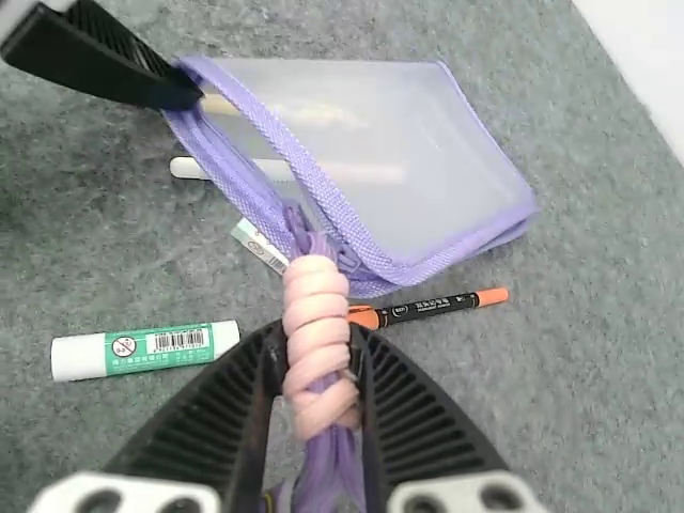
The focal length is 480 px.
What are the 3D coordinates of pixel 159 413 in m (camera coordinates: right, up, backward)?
(-0.036, -0.029, -0.090)

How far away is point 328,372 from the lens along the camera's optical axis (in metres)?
0.118

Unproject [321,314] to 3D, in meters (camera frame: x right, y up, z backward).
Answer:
(-0.008, -0.015, -0.123)

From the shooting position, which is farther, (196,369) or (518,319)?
(518,319)

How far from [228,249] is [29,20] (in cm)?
14.5

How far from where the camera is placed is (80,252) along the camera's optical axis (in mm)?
237

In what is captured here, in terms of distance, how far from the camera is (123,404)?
22.8 cm

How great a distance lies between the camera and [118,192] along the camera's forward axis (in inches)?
9.85

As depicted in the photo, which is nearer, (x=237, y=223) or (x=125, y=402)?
(x=125, y=402)

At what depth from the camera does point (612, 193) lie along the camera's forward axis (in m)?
0.406

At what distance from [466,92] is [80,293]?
0.960 ft

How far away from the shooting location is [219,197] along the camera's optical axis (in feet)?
0.888

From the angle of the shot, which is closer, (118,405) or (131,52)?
(131,52)

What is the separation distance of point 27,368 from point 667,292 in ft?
1.467

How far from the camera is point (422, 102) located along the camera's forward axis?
0.332m

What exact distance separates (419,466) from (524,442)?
258 millimetres

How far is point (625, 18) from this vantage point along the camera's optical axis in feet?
1.376
